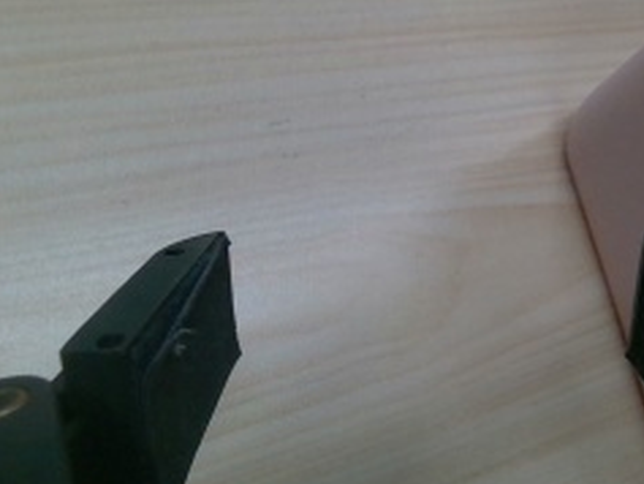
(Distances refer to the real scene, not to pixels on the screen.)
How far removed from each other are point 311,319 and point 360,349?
1.6cm

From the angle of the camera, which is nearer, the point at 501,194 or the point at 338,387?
the point at 338,387

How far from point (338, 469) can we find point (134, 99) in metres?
0.116

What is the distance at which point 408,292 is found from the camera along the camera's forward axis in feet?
0.560

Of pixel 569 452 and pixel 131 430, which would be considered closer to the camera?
pixel 131 430

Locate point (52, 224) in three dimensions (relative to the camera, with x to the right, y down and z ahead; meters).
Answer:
(-0.069, -0.005, 0.158)

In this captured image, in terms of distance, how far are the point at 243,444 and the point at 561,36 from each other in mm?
170

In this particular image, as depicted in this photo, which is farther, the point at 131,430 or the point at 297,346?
the point at 297,346

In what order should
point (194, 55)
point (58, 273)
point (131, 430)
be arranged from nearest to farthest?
1. point (131, 430)
2. point (58, 273)
3. point (194, 55)

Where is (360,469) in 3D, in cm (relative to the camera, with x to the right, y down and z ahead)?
(1.0, 6.0, 15.7)

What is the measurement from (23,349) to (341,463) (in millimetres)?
84

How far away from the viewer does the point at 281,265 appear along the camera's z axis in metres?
0.166

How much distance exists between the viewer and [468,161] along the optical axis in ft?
0.602

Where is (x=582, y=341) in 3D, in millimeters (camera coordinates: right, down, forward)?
(81, 31, 176)

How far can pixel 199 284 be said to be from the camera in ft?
0.274

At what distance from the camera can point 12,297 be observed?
0.153m

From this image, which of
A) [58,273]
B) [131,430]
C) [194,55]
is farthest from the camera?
[194,55]

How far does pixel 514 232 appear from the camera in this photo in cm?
18.1

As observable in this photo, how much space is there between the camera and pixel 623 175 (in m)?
0.166

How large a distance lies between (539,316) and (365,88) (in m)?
0.089

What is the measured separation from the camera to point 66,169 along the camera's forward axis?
16.2 cm

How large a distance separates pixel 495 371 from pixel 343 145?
0.081 meters

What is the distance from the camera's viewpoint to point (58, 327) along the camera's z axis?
0.502 feet
